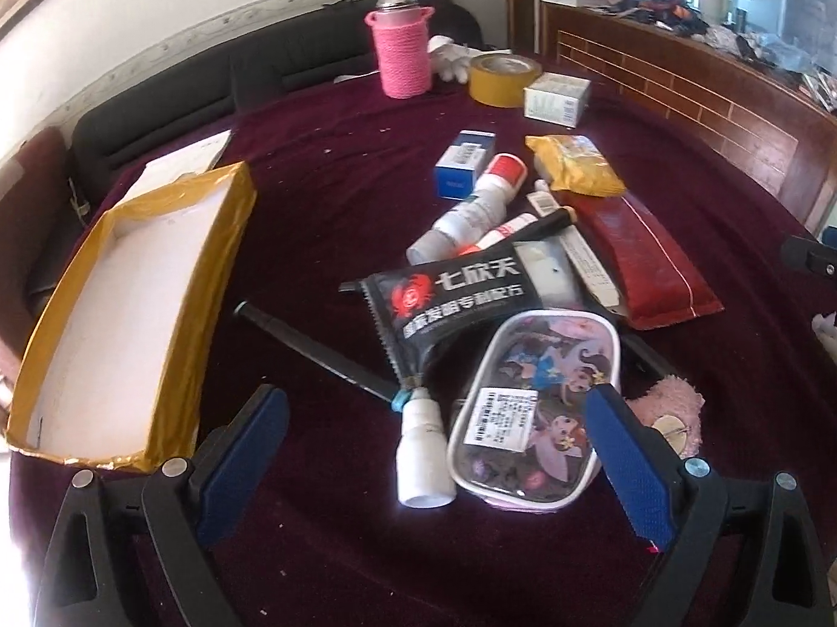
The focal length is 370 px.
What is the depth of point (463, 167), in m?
0.303
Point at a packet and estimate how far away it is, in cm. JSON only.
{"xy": [570, 161], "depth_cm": 27.1}
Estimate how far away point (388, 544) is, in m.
0.147
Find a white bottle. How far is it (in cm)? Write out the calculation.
Position in the image: (479, 213)
Edge pixels: (457, 204), (486, 231)
Span in pixels = sqrt((486 - 457)^2 + (231 - 204)^2) = 40 px
Real span ≈ 2.9 cm
Distance = focal length * real span / span in pixels = 370 * 2.9 / 40 = 26.8 cm
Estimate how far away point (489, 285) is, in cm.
19.8
